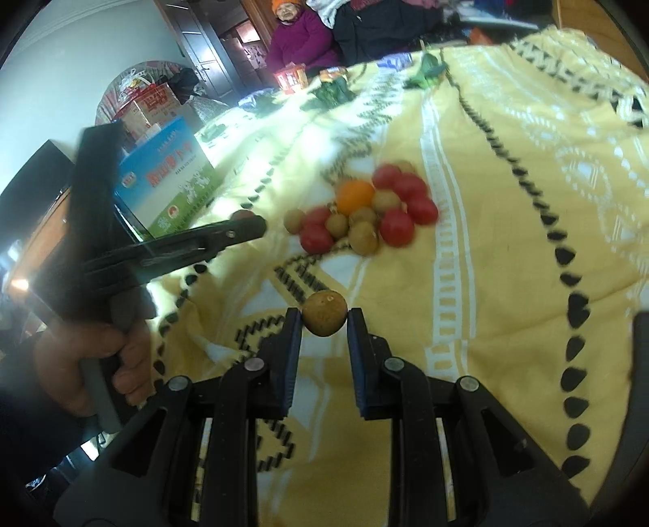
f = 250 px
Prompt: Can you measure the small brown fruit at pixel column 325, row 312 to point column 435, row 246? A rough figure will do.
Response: roughly 4 inches

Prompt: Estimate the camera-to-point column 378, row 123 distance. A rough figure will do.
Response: roughly 14 inches

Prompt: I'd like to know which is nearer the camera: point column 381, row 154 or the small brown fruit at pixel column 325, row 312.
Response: the small brown fruit at pixel column 325, row 312

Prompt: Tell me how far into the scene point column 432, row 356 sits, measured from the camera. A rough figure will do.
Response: roughly 5 inches

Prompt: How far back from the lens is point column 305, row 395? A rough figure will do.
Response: roughly 5 inches

